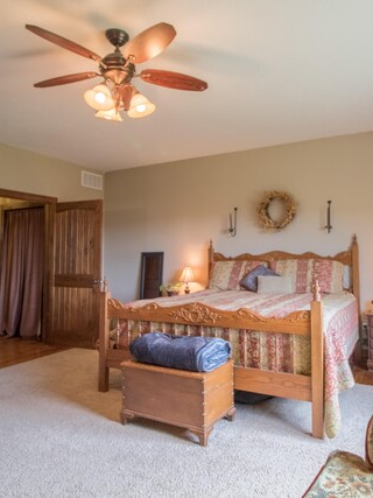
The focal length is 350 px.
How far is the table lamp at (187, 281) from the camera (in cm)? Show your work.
Opposite edges: (189, 266), (183, 292)
Physical size ≈ 38.9 cm
Apparent size = √((189 − 183)² + (292 − 266)²) = 27 px
Distance = focal length × physical size / apparent size = 350 × 38.9 / 27 = 504.3 cm
